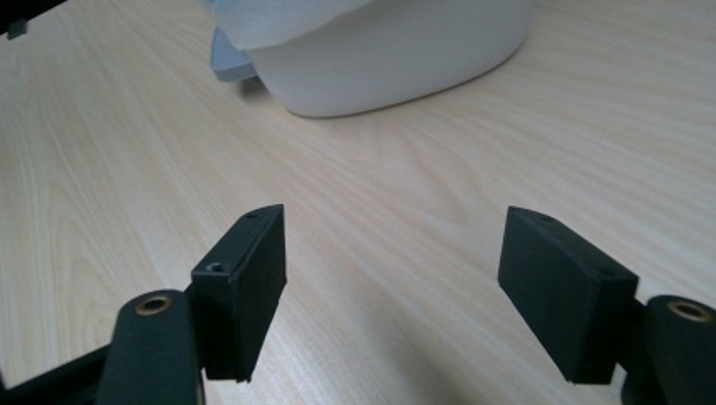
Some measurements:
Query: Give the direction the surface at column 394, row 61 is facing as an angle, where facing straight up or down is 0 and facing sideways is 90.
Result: approximately 89 deg
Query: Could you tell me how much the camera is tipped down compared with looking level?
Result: approximately 53 deg
